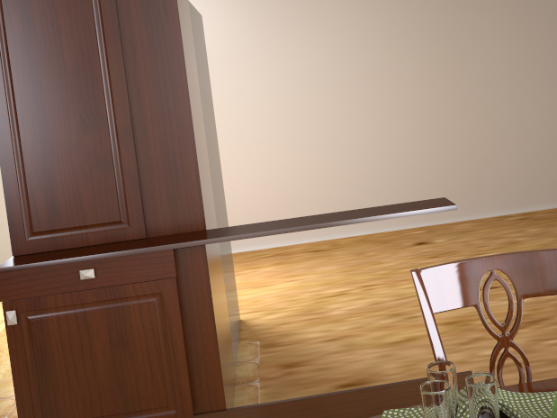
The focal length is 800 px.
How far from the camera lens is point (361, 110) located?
6427 mm

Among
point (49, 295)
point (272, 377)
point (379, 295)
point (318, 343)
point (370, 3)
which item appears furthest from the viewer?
point (370, 3)

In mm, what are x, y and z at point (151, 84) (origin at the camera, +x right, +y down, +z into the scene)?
(-486, -477, 3050)

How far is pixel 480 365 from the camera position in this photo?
3560 mm

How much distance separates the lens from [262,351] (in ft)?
13.6

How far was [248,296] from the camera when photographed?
519cm

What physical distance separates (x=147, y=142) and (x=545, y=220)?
159 inches

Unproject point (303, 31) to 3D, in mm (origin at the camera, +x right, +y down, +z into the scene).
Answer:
(200, -1423, 6312)

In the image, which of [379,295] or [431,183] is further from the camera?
[431,183]

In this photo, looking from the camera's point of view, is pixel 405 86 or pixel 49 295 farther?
pixel 405 86

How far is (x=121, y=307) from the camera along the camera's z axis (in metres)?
2.99

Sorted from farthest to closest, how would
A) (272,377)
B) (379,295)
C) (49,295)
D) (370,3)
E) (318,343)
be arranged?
(370,3) → (379,295) → (318,343) → (272,377) → (49,295)

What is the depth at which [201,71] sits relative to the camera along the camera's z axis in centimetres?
387

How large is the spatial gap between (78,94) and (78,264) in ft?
2.07

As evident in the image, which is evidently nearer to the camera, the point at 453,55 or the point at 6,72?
the point at 6,72

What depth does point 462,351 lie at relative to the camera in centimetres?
375

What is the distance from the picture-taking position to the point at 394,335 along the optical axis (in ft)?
13.4

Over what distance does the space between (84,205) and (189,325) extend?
23.7 inches

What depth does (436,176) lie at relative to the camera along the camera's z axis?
6529 mm

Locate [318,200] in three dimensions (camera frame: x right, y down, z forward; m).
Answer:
(0.32, -0.07, 6.53)

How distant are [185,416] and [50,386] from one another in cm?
50

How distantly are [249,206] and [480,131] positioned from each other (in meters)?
2.00

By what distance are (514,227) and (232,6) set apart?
9.21 ft
